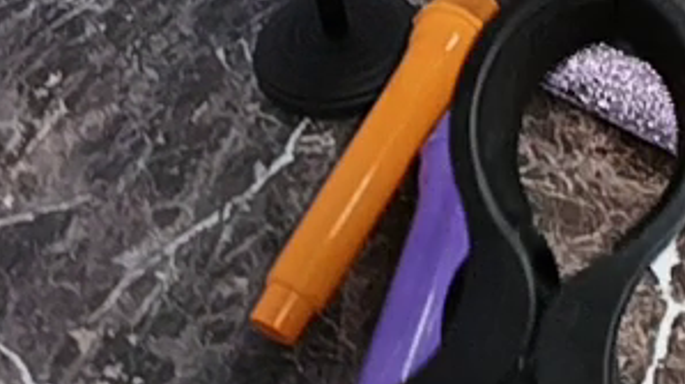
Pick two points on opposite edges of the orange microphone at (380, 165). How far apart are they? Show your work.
True size: about 3.2 cm
Endpoints: (349, 147), (403, 178)
Size in pixels = sqrt((403 - 349)^2 + (178 - 147)^2) = 62 px
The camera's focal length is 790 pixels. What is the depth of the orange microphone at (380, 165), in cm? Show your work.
Distance = focal length * true size / size in pixels = 790 * 3.2 / 62 = 40.8 cm
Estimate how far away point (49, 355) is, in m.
0.395
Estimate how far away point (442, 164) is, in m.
0.381
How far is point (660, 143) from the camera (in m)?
0.396
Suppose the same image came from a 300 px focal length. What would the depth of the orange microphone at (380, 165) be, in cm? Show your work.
Distance = focal length * true size / size in pixels = 300 * 3.2 / 62 = 15.5 cm
